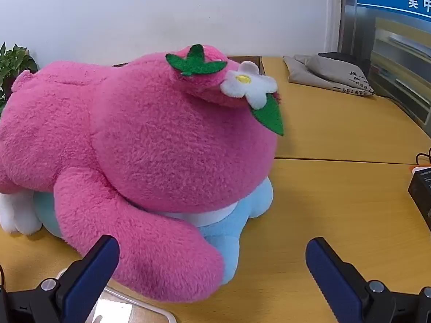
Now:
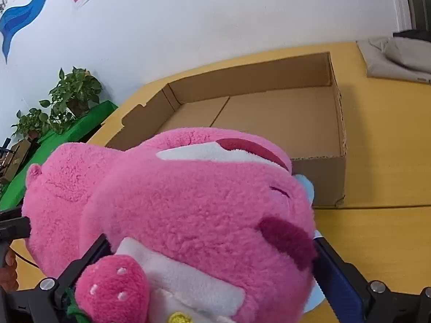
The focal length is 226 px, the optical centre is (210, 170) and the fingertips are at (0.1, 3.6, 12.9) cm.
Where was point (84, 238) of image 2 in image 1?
[104, 101]
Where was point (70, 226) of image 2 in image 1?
[80, 100]
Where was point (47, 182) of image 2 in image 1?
[51, 76]
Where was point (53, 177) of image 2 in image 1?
[58, 73]
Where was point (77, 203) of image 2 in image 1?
[89, 85]
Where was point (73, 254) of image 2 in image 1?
[79, 123]
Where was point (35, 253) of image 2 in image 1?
[21, 141]
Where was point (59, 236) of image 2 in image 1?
[65, 111]
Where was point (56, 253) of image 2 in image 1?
[58, 127]
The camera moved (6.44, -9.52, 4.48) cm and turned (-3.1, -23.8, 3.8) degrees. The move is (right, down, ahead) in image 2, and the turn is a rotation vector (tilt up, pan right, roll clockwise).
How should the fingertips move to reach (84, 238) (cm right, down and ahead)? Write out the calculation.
Same point in image 1: (104, 101)
Lens distortion: too large to triangulate
Estimated depth ≈ 11.6 cm
Right of the camera ≈ -7.6 cm
Down from the camera ≈ 4.1 cm
From the fingertips = (right, down, depth) - fingertips = (-7.6, 4.1, 11.6) - (0.1, 3.6, 12.9) = (-7.7, 0.5, -1.3) cm
If I closed now, would that point be between the fingertips? no
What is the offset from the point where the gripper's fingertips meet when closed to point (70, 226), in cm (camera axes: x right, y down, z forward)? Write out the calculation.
Same point in image 1: (80, 100)
Lens distortion: too large to triangulate
Estimated depth ≈ 13.2 cm
Right of the camera ≈ -9.8 cm
Down from the camera ≈ 3.9 cm
From the fingertips = (right, down, depth) - fingertips = (-9.8, 3.9, 13.2) - (0.1, 3.6, 12.9) = (-9.9, 0.3, 0.3) cm
If I closed now, would that point be between the fingertips? no
